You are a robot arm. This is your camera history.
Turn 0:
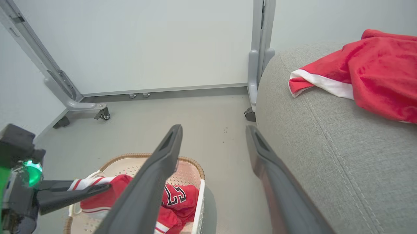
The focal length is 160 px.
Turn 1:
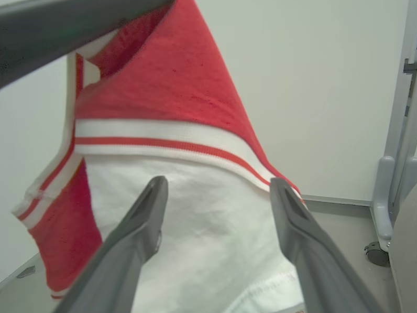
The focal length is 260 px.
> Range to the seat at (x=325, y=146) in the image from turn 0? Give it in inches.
8.2
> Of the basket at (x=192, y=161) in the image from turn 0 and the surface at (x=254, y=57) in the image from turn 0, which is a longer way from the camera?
surface at (x=254, y=57) in the image from turn 0
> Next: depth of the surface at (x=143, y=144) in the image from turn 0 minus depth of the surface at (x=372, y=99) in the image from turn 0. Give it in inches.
19.1
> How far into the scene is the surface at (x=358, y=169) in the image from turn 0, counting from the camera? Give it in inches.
6.7
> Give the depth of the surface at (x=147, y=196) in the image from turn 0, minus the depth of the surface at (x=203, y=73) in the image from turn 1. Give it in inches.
-2.4
